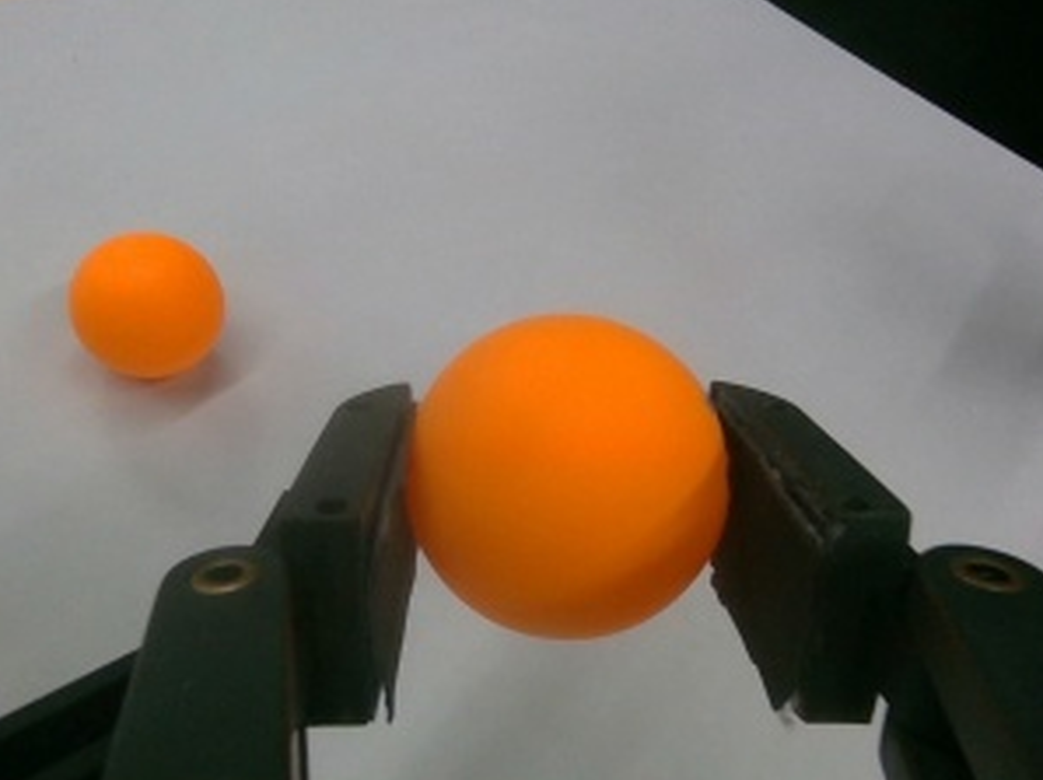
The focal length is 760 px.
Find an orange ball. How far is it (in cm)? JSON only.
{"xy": [565, 491], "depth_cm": 7.0}
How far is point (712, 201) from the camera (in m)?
0.343
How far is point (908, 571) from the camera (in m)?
0.061
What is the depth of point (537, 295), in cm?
27.8
